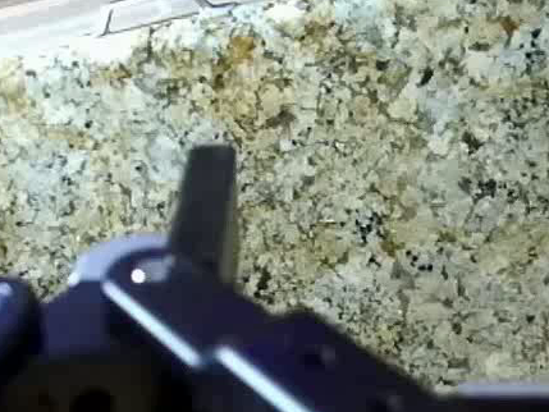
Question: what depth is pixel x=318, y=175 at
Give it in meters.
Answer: 0.619 metres

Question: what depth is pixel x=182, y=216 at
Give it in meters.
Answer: 0.133 metres

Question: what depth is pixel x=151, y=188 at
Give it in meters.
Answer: 0.626 metres

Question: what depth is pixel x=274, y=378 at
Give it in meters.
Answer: 0.091 metres

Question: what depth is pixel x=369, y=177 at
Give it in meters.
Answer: 0.618 metres

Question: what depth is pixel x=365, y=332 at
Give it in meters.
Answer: 0.661 metres

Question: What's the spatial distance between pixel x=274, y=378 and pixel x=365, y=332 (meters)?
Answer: 0.578 metres

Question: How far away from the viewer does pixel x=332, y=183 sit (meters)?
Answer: 0.620 metres

